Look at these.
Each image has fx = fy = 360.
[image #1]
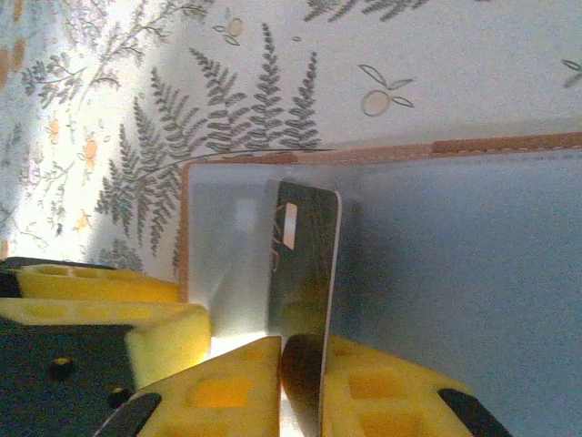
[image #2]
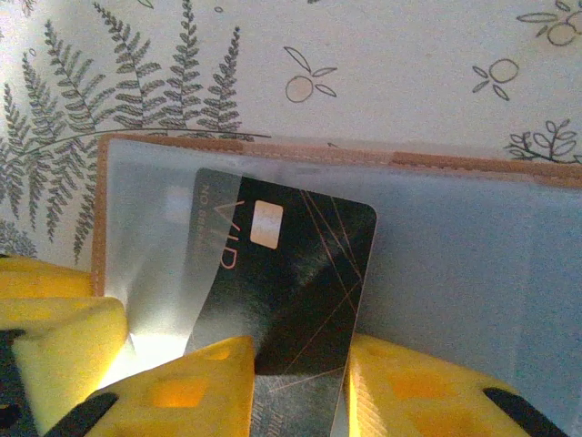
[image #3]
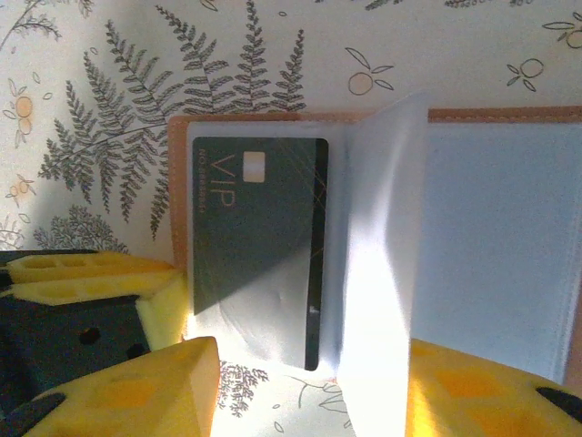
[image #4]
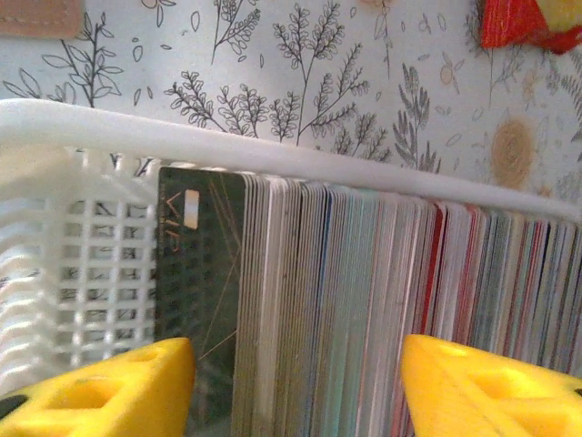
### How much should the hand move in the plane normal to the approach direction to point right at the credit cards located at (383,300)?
right: 2.7 centimeters, up: 0.3 centimeters

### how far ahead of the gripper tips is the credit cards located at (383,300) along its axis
1.8 centimeters

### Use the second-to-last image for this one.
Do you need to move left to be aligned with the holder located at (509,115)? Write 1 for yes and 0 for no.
0

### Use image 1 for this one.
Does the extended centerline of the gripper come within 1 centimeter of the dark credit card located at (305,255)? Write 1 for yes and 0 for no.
0

